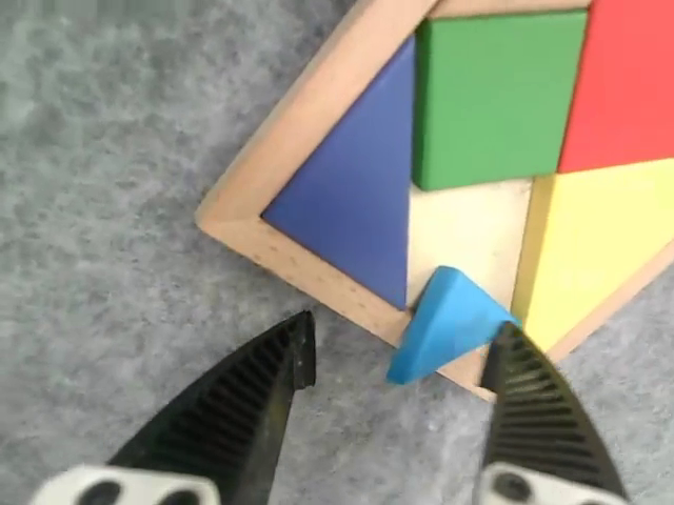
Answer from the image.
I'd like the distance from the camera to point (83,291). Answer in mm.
It's roughly 114 mm from the lens.
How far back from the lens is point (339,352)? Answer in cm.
About 14.6 cm from the camera.
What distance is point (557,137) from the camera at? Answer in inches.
Maybe 4.6 in.
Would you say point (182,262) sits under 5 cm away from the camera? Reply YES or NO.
NO
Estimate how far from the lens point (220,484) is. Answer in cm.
It's about 7.8 cm away.
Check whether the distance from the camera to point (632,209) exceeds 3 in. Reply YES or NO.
YES
